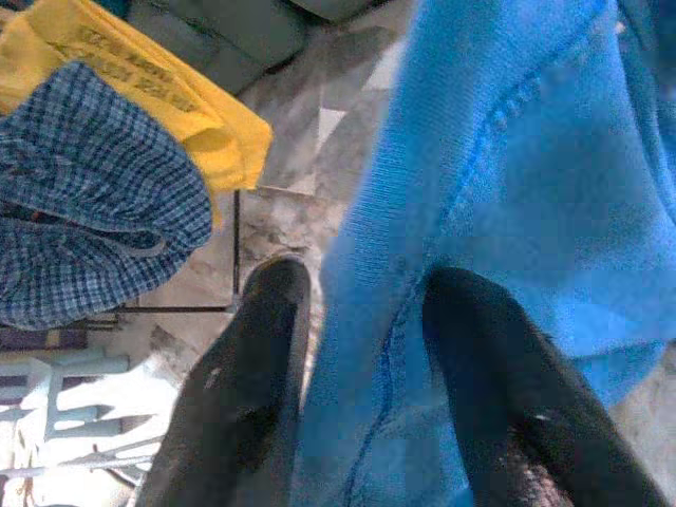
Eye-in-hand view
camera-nearest of the spot at (418, 191) and the spot at (523, 283) = spot at (418, 191)
the spot at (406, 411) depth value (mm) = 98
the spot at (12, 187) distance to camera (mm) = 580
